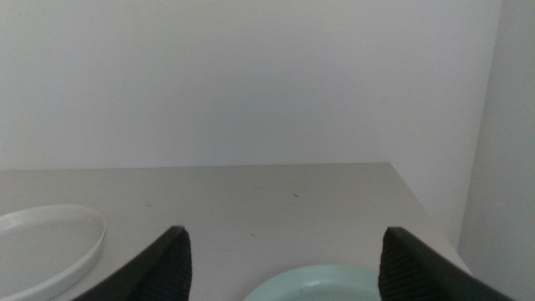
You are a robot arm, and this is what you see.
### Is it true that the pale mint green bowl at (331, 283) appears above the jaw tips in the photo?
No

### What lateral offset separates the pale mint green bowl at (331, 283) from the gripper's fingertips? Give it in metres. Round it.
Right: 0.05 metres

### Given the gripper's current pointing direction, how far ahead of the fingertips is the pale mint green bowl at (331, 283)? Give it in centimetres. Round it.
20 centimetres

